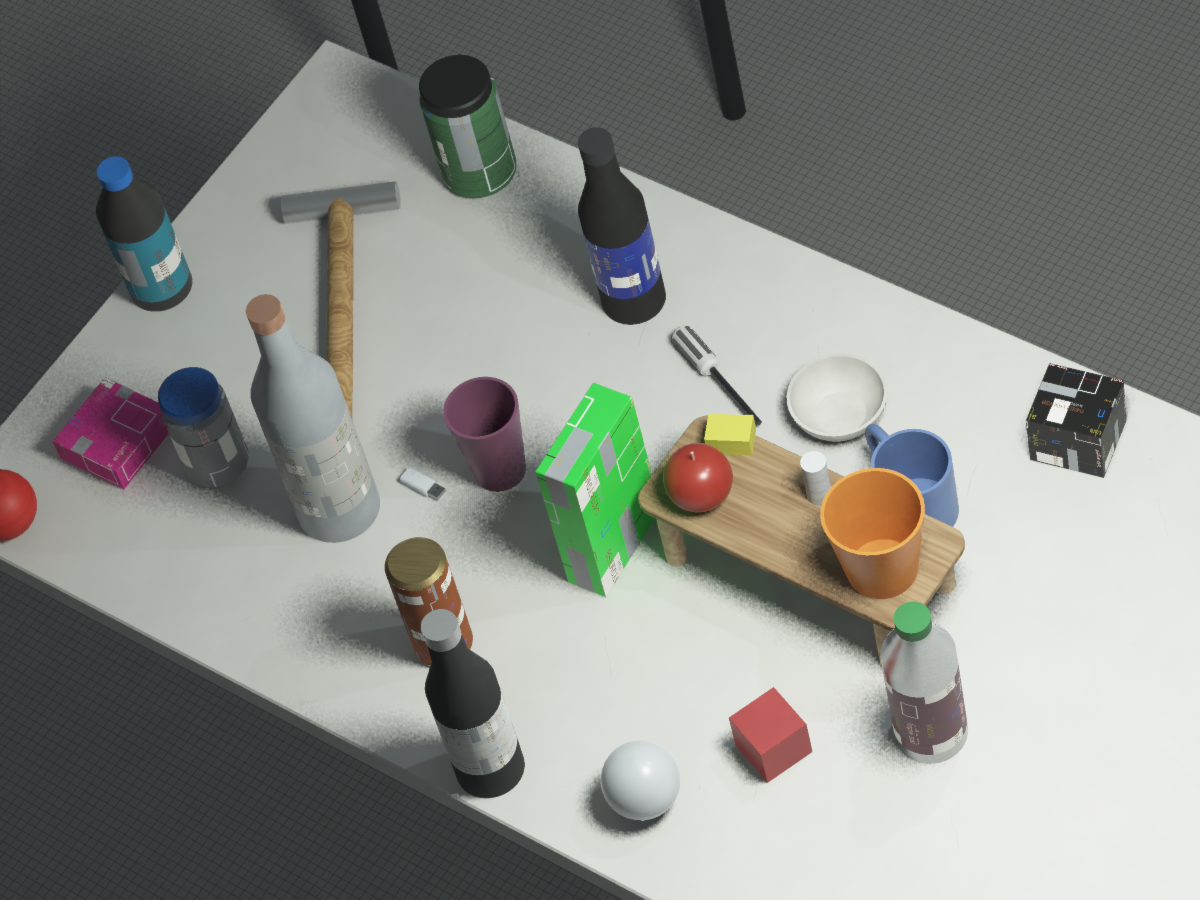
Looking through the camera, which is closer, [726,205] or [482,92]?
[482,92]

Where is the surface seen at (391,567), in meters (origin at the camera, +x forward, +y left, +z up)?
(3.246, 0.176, -0.099)

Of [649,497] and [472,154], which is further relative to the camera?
[472,154]

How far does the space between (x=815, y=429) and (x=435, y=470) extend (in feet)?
1.131

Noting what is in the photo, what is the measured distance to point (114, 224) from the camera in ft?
11.532

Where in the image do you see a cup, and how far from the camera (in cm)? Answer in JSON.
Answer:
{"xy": [875, 530], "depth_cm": 323.4}

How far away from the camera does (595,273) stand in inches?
137.03

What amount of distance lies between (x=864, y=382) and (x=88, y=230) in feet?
4.611

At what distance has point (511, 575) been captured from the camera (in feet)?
11.106

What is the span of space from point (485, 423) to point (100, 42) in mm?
1450

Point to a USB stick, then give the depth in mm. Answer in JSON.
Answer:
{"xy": [422, 483], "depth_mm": 3445}

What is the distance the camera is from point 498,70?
457.9 cm

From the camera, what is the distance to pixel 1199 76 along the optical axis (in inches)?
173.59

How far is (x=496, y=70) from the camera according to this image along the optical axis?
4.580 metres

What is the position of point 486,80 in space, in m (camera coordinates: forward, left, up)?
(3.536, 0.104, 0.340)

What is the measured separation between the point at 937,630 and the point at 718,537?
0.250 meters

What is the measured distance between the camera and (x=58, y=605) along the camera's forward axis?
423.8 cm

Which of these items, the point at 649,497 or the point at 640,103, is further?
the point at 640,103

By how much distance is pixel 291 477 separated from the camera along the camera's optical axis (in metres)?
3.359
